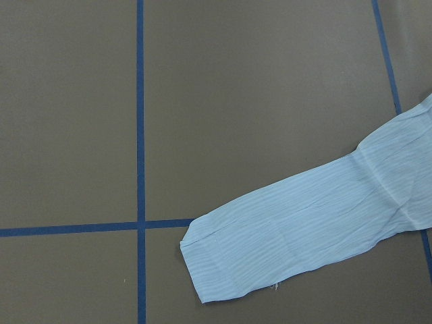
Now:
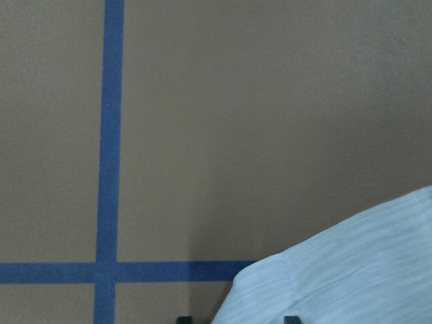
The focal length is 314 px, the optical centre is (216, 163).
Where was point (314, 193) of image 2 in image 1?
[219, 192]
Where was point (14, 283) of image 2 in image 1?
[107, 230]
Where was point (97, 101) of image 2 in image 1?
[135, 162]
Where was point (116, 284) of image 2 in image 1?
[145, 229]
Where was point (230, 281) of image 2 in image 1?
[188, 226]
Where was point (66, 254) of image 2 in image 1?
[126, 219]
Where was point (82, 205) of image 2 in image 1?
[131, 200]
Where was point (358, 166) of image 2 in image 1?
[236, 180]
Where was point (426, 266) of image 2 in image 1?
[264, 217]
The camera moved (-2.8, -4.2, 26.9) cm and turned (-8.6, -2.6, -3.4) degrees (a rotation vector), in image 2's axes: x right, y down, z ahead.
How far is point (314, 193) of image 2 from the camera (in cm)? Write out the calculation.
Same point in image 1: (219, 192)
Lens distortion: small
With the camera's turn undone = (219, 192) rotated by (8.6, 2.6, 3.4) degrees = (233, 145)
Parallax in x = 233 - 314 = -81 px
Pixels from centre = 233 - 216 = 17 px
Depth = (focal length * move right - pixels from centre * move ahead) / parallax = (314 * (-2.8) - 17 * 26.9) / (-81) = (-879.2 - 457.3) / (-81) = -1336.5 / (-81) = 16.5 cm
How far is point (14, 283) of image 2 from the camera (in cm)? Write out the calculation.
Same point in image 1: (107, 230)
Lens distortion: small
With the camera's turn undone = (107, 230) rotated by (8.6, 2.6, 3.4) degrees = (122, 175)
Parallax in x = 122 - 14 = 108 px
Pixels from centre = 122 - 216 = -94 px
Depth = (focal length * move right - pixels from centre * move ahead) / parallax = (314 * (-2.8) - (-94) * 26.9) / 108 = (-879.2 - (-2528.6)) / 108 = 1649.4 / 108 = 15.3 cm
